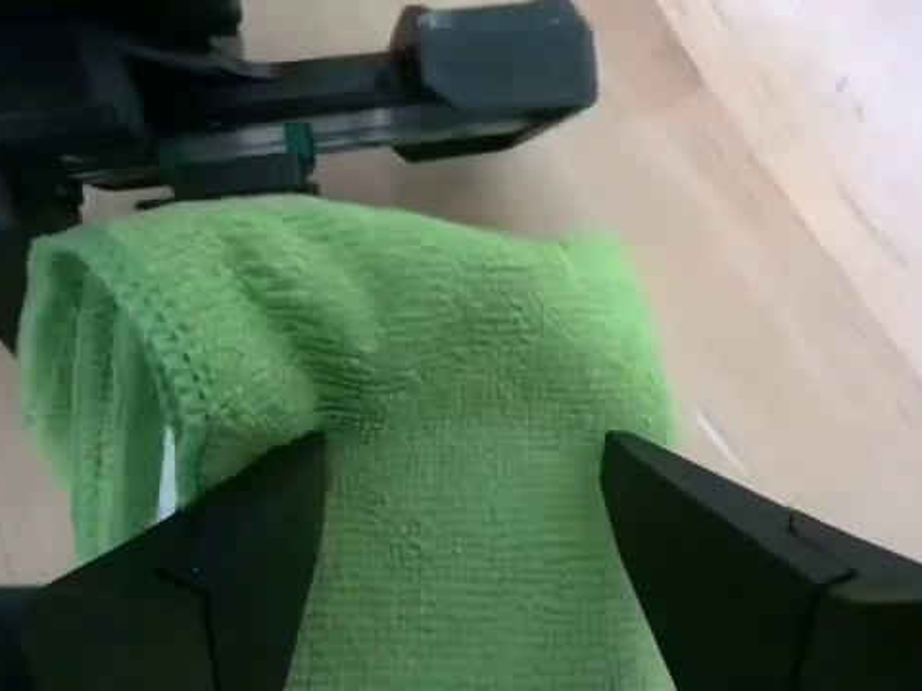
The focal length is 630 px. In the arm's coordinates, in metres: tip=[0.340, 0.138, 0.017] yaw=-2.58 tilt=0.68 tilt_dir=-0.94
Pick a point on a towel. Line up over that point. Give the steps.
Towel: at (421, 346)
Spot straight below the gripper: (479, 459)
Error right in the picture ≈ -0.010 m
Error up in the picture ≈ 0.017 m
Picture right, in the arm's axes = (cos(yaw), sin(yaw)) = (cos(-2.58), sin(-2.58)) = (-0.846, -0.533)
Picture up, in the arm's axes = (-sin(yaw), cos(yaw)) = (0.533, -0.846)
Move = error right × picture right + error up × picture up = -0.010 × (-0.846, -0.533) + 0.017 × (0.533, -0.846) = (0.018, -0.009) m
Goal = tip + move = (0.340, 0.138) + (0.018, -0.009) = (0.358, 0.129) m
Length of the move = √(0.018² + (-0.009)²) = 0.02012 m
Lined up before moving (within 0.02 m)? 0.02012 ≥ 0.02, so no
